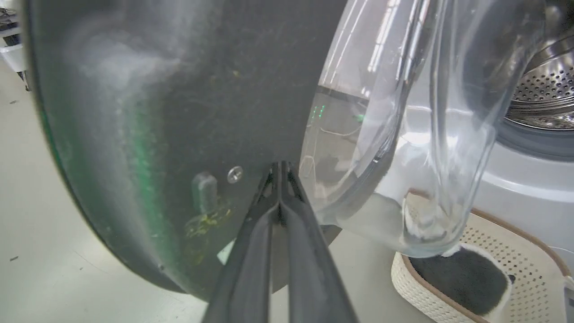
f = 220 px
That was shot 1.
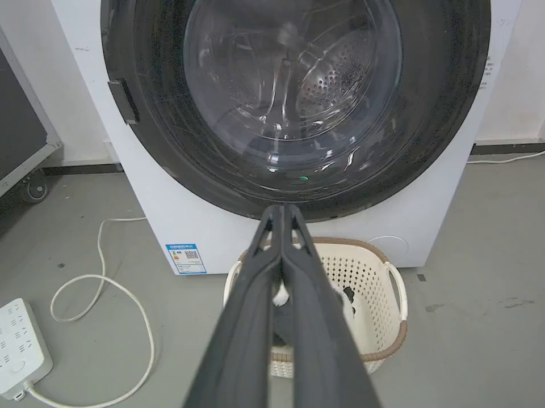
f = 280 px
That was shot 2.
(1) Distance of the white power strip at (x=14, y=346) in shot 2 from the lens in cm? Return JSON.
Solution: {"answer_cm": 60.8}
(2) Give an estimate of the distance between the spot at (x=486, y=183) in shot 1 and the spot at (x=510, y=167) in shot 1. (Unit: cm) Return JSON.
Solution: {"answer_cm": 5.1}
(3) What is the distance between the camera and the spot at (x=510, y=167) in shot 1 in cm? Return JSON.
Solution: {"answer_cm": 40.9}
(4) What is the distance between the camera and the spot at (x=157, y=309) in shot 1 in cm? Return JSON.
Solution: {"answer_cm": 50.7}
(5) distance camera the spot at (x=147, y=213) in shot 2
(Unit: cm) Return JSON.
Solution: {"answer_cm": 56.7}
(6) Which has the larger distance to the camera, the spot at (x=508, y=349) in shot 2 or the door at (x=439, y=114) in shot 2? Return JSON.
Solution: {"answer": "spot at (x=508, y=349) in shot 2"}
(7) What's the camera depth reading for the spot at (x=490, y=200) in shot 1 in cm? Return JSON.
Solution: {"answer_cm": 45.1}
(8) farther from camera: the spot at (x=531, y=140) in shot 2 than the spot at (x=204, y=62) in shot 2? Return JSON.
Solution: {"answer": true}
